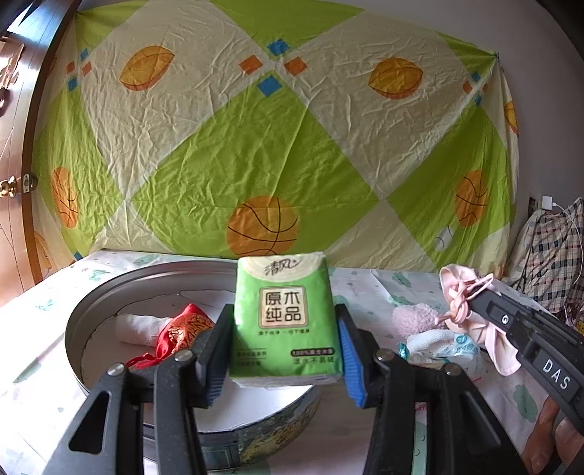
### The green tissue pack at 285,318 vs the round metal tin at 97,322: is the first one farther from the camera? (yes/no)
no

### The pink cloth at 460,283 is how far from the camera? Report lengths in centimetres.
13.7cm

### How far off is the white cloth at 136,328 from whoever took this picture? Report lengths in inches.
7.7in

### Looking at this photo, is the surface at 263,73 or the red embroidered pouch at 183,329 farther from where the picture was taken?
the surface at 263,73

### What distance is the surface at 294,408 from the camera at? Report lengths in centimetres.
11.4cm

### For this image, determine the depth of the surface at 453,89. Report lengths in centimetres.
41.4cm

